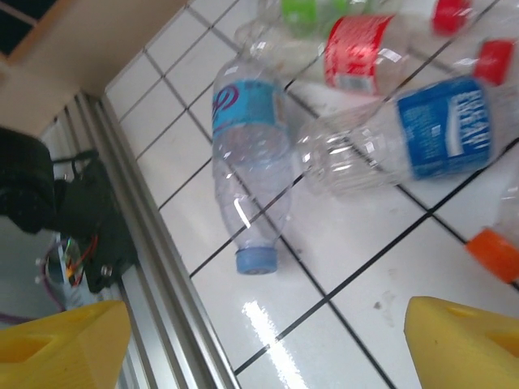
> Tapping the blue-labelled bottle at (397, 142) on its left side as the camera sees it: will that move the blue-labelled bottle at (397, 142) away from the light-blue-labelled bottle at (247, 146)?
Yes.
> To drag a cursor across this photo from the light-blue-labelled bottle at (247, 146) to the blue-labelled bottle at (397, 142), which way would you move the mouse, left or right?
Right.
